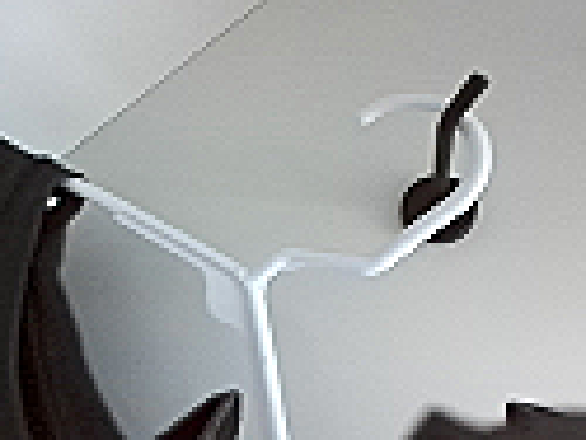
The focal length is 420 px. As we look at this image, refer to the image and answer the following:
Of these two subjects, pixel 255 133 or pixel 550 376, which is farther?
pixel 255 133

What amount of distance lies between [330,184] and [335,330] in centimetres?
10.7

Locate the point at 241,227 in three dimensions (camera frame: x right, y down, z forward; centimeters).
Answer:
(-3.9, 0.5, 31.8)

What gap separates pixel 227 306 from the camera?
18.7cm

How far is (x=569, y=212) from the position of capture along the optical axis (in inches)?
10.58

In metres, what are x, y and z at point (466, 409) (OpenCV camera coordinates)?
(0.099, 0.109, 0.238)

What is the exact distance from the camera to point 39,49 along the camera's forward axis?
0.329 meters

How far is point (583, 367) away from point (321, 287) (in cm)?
15.7

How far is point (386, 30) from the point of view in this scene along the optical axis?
0.360m

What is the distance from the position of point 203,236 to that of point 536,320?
0.757ft

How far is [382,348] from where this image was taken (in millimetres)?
261

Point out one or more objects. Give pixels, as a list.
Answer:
- black hook [443, 175]
- thin white hanger [255, 287]

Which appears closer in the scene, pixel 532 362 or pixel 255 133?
pixel 532 362

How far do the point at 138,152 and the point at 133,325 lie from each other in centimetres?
15.5

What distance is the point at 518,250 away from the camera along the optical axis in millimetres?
267

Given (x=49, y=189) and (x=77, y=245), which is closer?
(x=49, y=189)

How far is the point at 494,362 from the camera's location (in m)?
0.244

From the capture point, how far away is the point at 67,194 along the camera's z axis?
0.779ft
